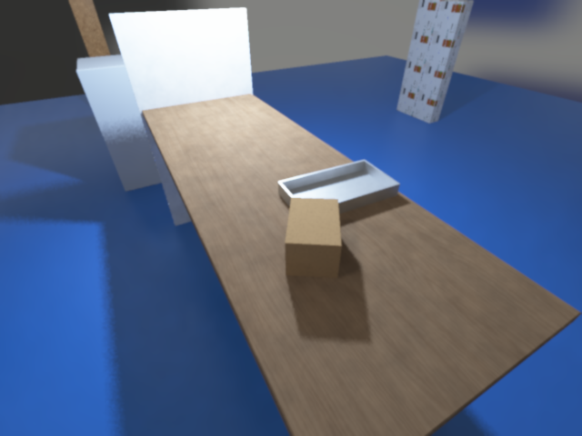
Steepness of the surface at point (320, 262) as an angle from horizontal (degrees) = 90
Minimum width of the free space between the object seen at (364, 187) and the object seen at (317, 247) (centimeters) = 1.1
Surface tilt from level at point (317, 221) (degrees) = 0
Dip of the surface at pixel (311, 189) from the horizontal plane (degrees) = 1
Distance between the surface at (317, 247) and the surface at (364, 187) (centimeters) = 36.9
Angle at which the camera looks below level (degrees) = 38
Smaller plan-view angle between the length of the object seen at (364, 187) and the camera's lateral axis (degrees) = 26
